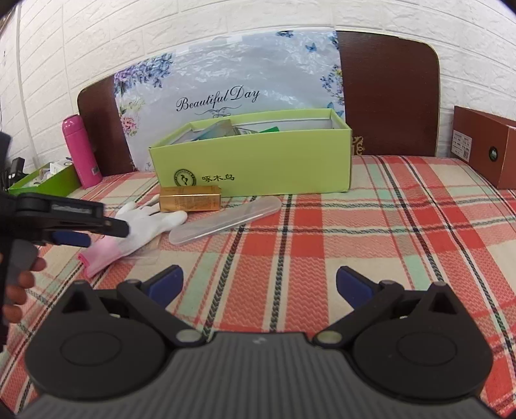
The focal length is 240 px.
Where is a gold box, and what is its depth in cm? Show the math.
Pixel: (176, 198)
Edge pixels: (159, 199), (220, 197)
Size in the image = √((220 − 159)² + (199 − 197)²) = 61 px
Physical size ≈ 8.0 cm
Distance = focal length × physical size / size in the image = 240 × 8.0 / 61 = 31.5 cm
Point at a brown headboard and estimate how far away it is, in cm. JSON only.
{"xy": [389, 74], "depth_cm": 34.2}
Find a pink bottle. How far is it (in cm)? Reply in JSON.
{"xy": [74, 131], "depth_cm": 43.7}
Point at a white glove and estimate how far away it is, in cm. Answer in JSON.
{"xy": [147, 223], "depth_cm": 28.0}
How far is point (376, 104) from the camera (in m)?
0.38
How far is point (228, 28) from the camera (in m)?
0.36
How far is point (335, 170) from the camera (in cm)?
29.6
